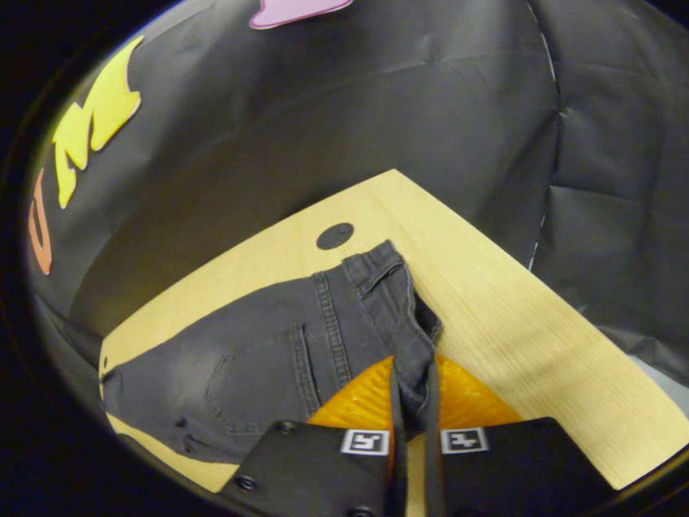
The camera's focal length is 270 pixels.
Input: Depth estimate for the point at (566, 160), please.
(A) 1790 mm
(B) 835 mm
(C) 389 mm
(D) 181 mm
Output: (C) 389 mm
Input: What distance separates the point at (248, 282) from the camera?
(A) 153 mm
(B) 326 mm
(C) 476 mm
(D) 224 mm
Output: (B) 326 mm
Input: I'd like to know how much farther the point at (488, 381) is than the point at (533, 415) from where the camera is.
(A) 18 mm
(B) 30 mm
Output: (B) 30 mm
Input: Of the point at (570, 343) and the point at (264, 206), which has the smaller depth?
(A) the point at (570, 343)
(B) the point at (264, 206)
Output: (A) the point at (570, 343)
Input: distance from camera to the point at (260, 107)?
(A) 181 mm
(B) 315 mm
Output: (B) 315 mm
